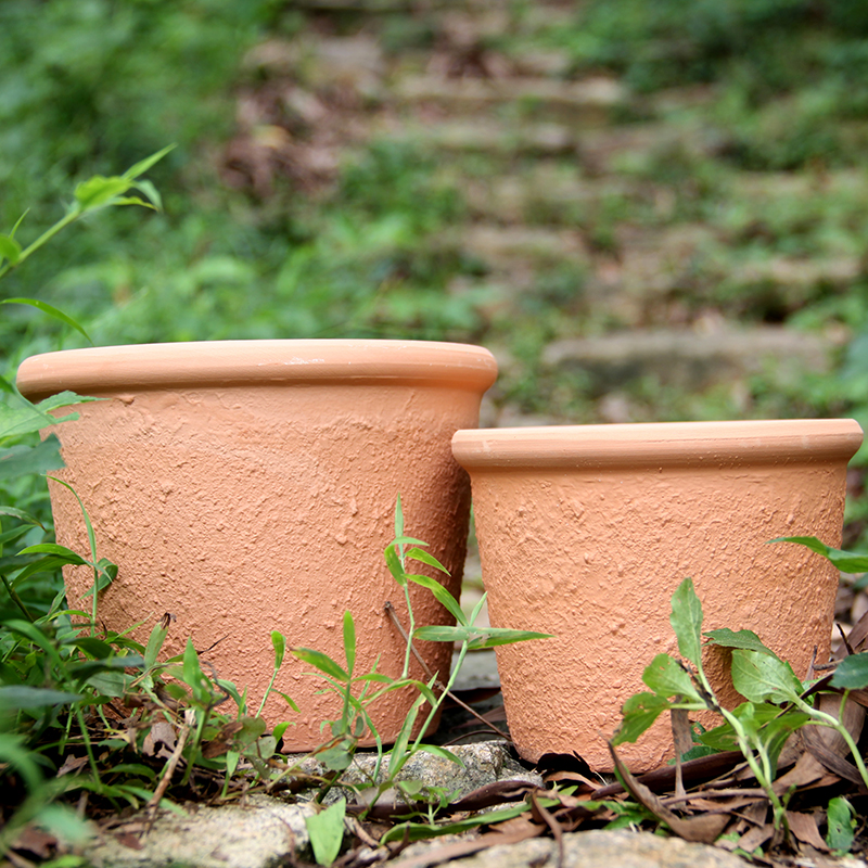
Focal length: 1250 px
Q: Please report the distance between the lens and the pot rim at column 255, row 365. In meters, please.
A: Approximately 0.70 m.
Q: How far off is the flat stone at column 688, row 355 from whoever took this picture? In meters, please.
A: Approximately 1.64 m.
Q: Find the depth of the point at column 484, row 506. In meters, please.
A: Approximately 0.73 m.
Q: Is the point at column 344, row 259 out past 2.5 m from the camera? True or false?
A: False.
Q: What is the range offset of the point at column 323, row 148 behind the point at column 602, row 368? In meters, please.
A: Approximately 0.30 m.
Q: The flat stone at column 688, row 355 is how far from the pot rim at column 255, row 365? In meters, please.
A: Approximately 1.04 m.
